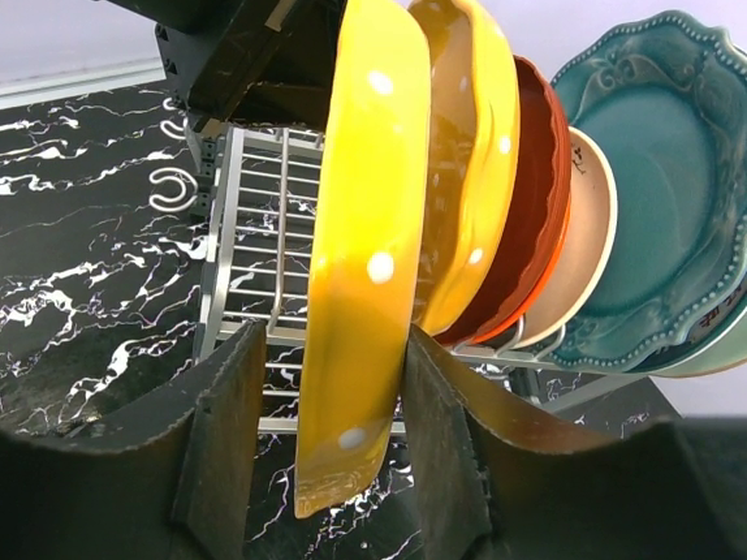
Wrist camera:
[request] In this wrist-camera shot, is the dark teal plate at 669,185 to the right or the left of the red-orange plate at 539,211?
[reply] Right.
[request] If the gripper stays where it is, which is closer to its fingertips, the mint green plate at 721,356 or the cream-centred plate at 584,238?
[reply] The cream-centred plate.
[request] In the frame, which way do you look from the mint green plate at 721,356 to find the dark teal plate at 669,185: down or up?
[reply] Up.
